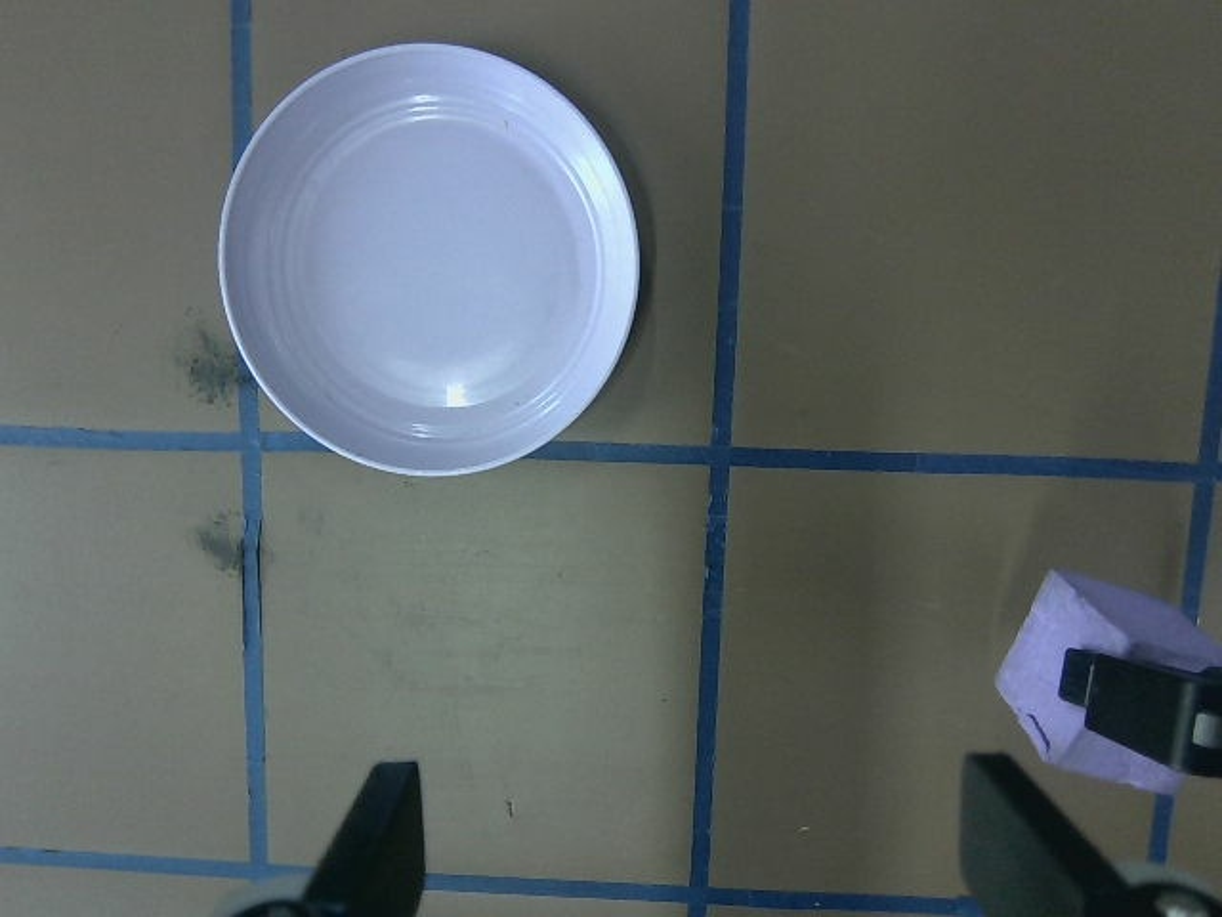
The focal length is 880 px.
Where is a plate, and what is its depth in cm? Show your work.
Position in the image: (430, 258)
Opposite edges: (428, 44), (428, 476)
Size in pixels = 476 − 44 = 432 px
True size ≈ 19.8 cm
Depth = focal length × true size ÷ size in pixels = 880 × 19.8 ÷ 432 = 40.3 cm
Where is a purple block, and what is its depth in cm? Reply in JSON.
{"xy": [1043, 660], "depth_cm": 37.9}
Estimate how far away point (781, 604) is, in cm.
45.1
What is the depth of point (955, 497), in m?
0.440
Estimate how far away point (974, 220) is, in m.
0.423
